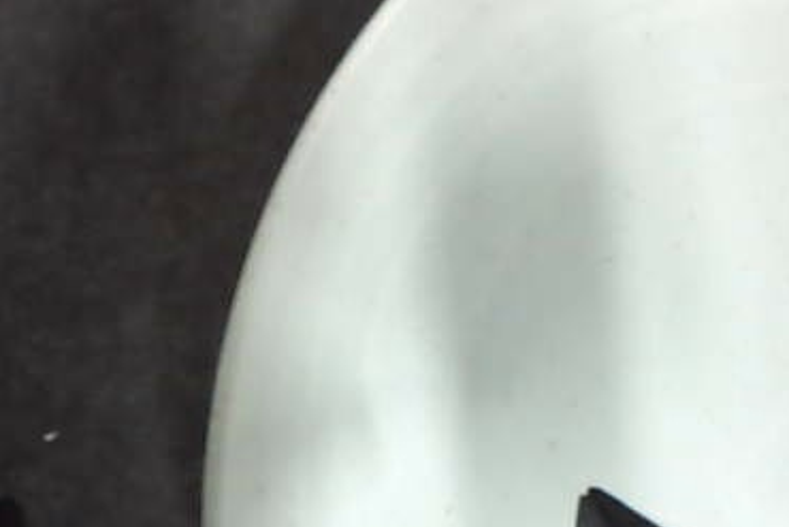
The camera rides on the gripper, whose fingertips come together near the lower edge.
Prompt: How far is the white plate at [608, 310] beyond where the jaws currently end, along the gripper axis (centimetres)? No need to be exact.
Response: 4 centimetres.

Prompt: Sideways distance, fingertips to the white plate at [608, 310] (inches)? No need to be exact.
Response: Right: 2 inches.

